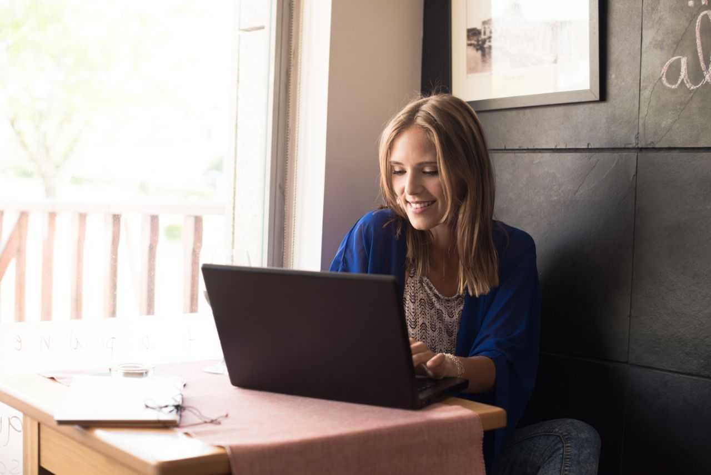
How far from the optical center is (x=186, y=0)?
6.98 ft

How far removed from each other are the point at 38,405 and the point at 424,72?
5.03 ft

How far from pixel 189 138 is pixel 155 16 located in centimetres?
34

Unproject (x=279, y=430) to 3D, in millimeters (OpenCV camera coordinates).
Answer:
(-106, 270, 1109)

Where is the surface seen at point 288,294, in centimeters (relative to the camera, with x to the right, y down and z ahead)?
(-11, 9, 125)

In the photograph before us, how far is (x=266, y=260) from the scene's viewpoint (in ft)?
7.47

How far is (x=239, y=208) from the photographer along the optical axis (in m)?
2.29

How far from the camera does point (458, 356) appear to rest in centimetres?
171

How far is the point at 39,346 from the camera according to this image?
1877 millimetres

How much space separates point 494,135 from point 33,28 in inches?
46.0

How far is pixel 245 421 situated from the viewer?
1152 mm

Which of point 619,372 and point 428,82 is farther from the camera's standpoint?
point 428,82

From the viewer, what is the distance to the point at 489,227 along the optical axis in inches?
70.3

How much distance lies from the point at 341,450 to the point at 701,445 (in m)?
0.95

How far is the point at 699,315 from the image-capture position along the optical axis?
5.40ft

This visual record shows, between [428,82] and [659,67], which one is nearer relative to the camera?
[659,67]

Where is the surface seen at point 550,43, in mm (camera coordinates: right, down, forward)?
(479, -477, 1951)

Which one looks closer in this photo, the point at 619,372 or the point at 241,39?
the point at 619,372

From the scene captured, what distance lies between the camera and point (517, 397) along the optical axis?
1662 mm

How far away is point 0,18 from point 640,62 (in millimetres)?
1448

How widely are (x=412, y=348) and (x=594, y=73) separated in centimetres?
86
